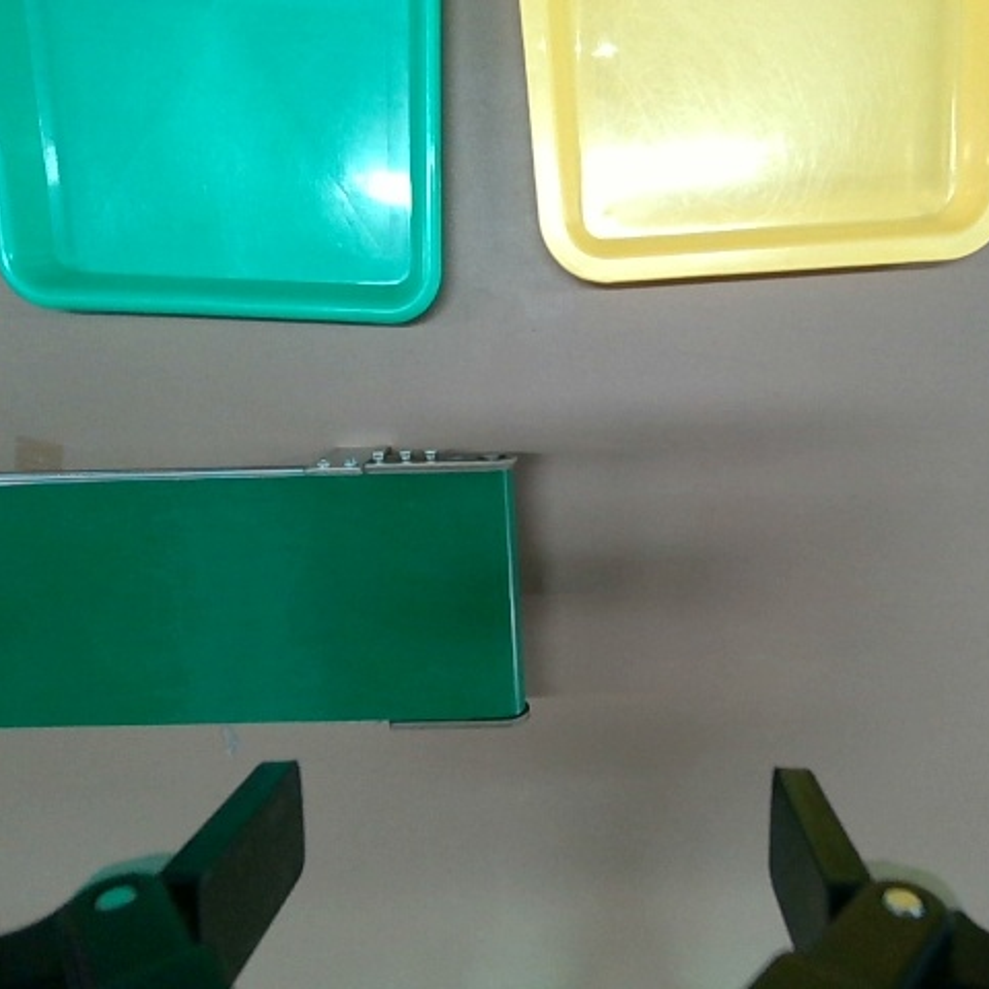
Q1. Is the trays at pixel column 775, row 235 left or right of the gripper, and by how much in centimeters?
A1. Looks like 11.8 centimeters to the right.

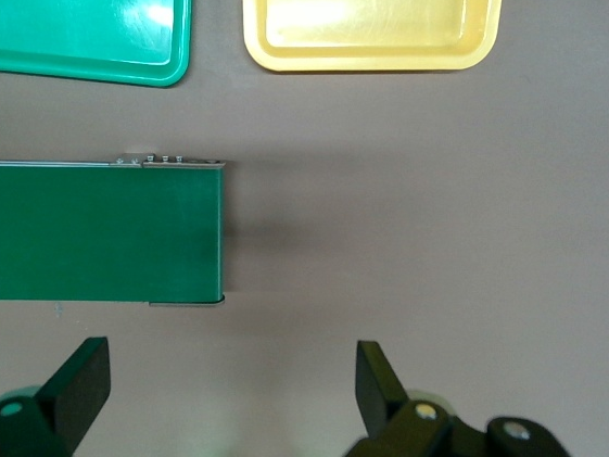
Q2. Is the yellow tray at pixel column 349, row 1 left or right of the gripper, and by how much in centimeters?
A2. Looks like 10.4 centimeters to the right.

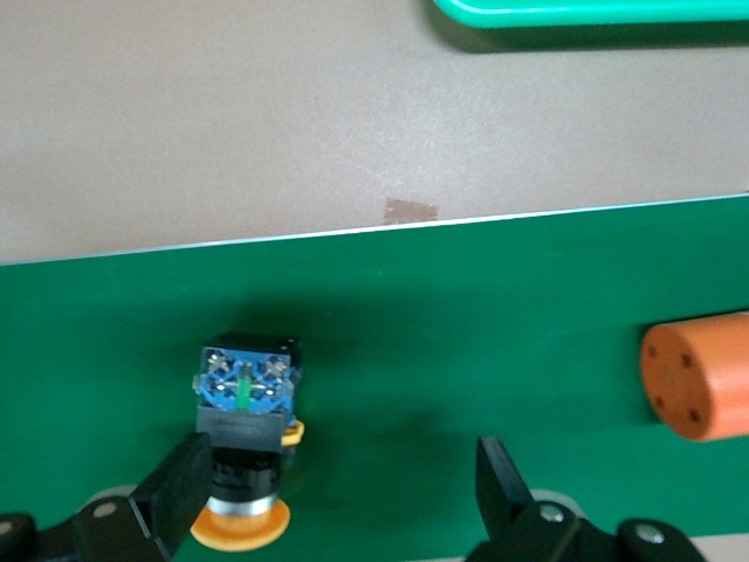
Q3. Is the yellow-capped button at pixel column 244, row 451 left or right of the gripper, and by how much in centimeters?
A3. Looks like 3.7 centimeters to the left.

